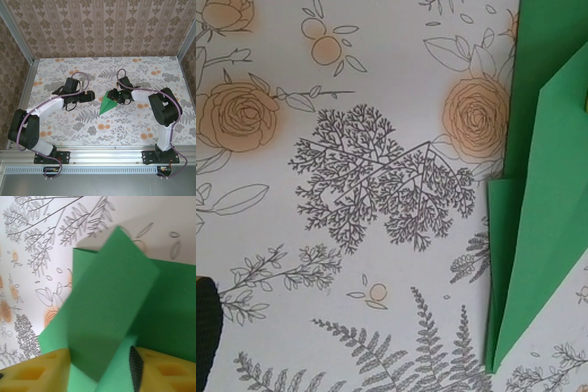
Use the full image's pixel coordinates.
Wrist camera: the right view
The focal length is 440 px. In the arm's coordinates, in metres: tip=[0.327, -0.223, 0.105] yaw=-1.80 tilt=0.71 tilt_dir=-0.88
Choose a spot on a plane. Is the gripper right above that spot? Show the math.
Plane: at (562, 189)
Going straight down, the gripper lands at: (315, 241)
Error right in the image ~ 0.112 m
Error up in the image ~ 0.018 m
Image right, in the arm's axes = (cos(yaw), sin(yaw)) = (cos(-1.80), sin(-1.80)) = (-0.227, -0.974)
Image up, in the arm's axes = (-sin(yaw), cos(yaw)) = (0.974, -0.227)
Move = error right * image right + error up * image up = 0.112 * (-0.227, -0.974) + 0.018 * (0.974, -0.227) = (-0.008, -0.113) m
Goal = tip + move = (0.327, -0.223) + (-0.008, -0.113) = (0.319, -0.336) m
Distance to move = sqrt((-0.008)**2 + (-0.113)**2) = 0.113 m
Lined up (within 0.02 m)? 0.113 >= 0.02, so no
